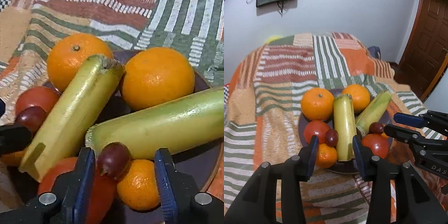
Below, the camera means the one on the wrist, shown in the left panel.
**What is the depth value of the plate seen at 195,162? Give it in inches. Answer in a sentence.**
In this image, the depth of the plate seen at 195,162 is roughly 6.1 inches.

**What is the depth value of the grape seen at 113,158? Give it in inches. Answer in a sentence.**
In this image, the depth of the grape seen at 113,158 is roughly 5.2 inches.

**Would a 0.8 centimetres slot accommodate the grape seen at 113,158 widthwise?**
No

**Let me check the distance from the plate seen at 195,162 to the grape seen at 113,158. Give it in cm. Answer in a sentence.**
The straight-line distance between the plate seen at 195,162 and the grape seen at 113,158 is 6.3 centimetres.

